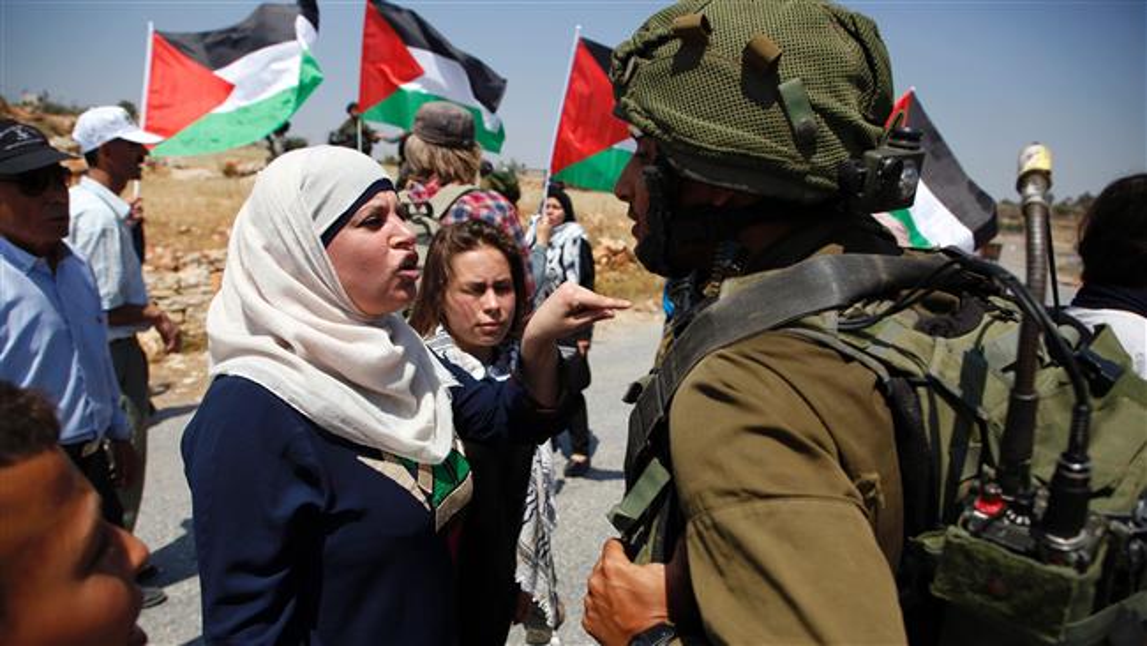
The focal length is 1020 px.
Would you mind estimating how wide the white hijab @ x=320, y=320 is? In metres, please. Maybe 0.319 metres.
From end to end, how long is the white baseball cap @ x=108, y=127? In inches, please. Roughly 10.9 inches at its longest.
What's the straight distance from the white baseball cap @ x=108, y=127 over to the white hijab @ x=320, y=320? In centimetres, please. Around 193.5 centimetres.
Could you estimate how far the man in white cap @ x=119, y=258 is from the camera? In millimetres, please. Roughly 3046 millimetres.
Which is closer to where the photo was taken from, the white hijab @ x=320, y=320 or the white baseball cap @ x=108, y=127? The white hijab is the nearer one.
